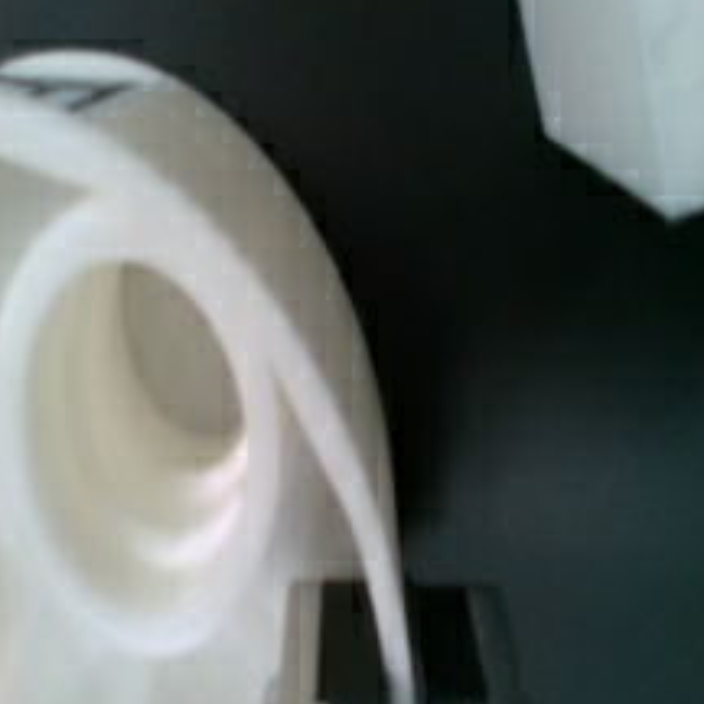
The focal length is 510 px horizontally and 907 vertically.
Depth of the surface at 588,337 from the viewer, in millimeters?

90 mm, roughly.

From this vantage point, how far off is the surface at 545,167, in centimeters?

About 8.4 cm from the camera.

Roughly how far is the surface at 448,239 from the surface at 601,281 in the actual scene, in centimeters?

Around 2.7 cm.

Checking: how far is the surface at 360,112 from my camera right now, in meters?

Close to 0.082 m.

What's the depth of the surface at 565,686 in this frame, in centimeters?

10.4 cm, roughly.

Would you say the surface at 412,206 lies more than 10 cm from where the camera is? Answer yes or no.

No

